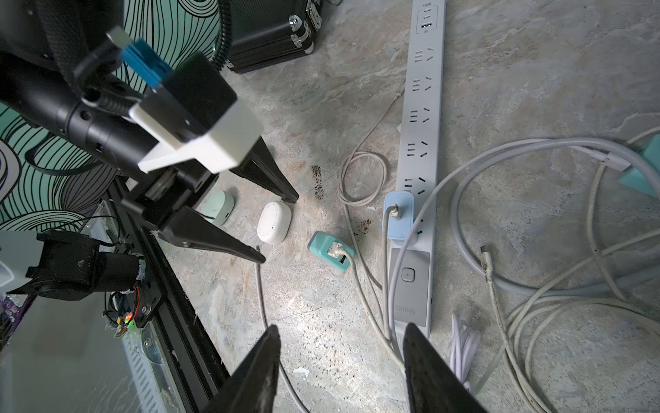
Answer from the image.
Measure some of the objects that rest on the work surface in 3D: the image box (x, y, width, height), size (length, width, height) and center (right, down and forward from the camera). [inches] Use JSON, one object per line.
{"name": "teal charger", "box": [308, 231, 47, 40], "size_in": [1.9, 1.2, 1.3], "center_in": [0.1, 2.0, 11.5]}

